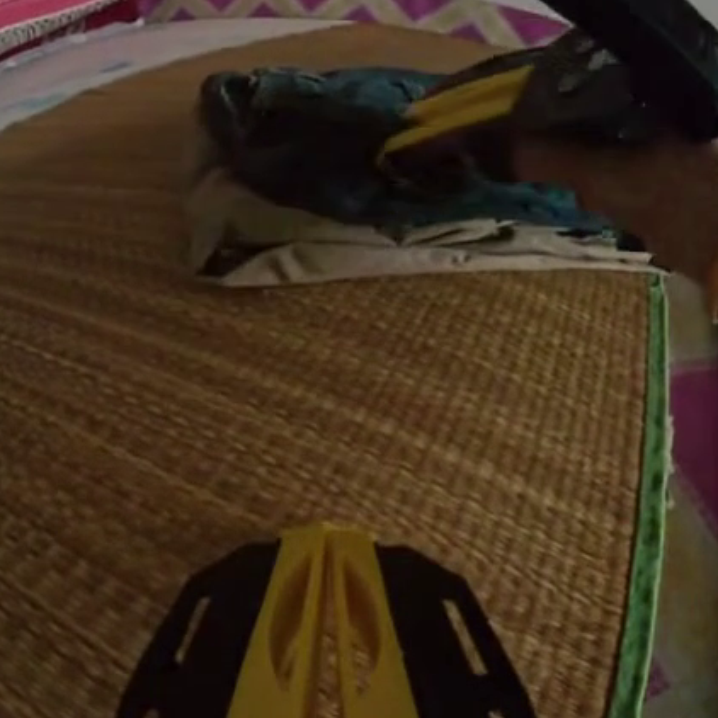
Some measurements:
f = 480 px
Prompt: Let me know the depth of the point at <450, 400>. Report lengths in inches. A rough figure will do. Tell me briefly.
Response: 11 in.

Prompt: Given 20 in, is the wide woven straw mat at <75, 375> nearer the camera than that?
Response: yes

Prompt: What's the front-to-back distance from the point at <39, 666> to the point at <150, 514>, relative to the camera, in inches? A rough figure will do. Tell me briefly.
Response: By about 3 in.

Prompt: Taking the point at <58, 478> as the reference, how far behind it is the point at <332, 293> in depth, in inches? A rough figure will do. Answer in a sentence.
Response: That's about 5 in.

